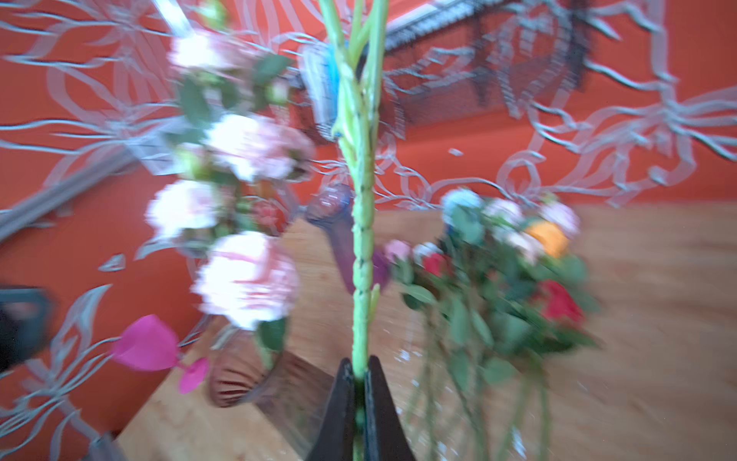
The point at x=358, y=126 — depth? 7.1 centimetres
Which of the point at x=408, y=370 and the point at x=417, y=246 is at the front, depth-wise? The point at x=408, y=370
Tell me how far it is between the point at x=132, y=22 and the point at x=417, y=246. 84.9 centimetres
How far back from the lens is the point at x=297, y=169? 28.4 centimetres
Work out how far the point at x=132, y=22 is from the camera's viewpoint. 61.8 centimetres
